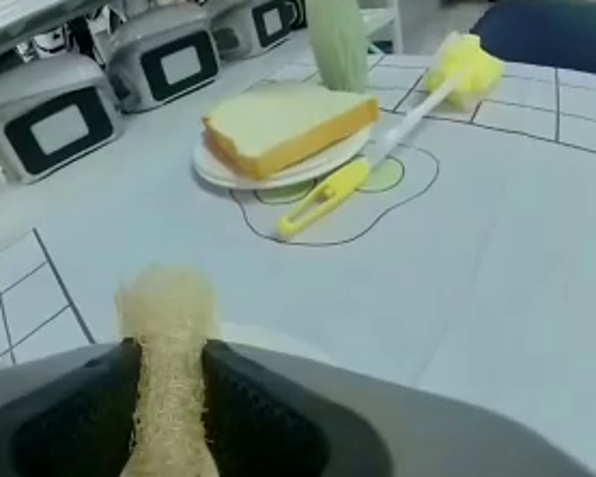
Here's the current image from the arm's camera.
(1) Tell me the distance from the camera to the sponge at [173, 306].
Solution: Maybe 10.4cm.
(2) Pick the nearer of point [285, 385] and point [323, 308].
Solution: Point [285, 385] is nearer the lens.
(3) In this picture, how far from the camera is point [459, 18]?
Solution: Looks like 295.7cm.
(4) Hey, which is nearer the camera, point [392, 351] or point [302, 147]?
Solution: Point [392, 351].
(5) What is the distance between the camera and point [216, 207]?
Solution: The depth is 23.6cm.
